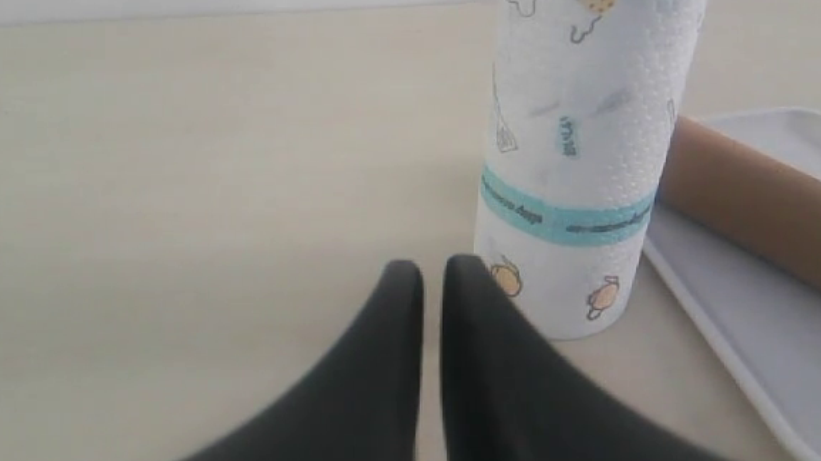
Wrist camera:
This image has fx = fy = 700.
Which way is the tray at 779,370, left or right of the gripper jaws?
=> I'm going with right.
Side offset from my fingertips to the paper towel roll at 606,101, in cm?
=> I'd say 6.5cm to the right.
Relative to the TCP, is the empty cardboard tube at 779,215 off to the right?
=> Yes
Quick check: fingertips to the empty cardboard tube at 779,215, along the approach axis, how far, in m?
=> 0.225m or so.
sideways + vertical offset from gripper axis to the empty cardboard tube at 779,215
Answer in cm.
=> The gripper should go 17.4cm to the right and 8.4cm down.
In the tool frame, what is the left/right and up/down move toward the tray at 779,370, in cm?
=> The sideways and vertical offset from the gripper's axis to the tray at 779,370 is 15.7cm to the right and 13.5cm down.
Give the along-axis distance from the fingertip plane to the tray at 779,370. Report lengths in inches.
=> About 6.6in.
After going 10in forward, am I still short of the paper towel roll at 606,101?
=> No
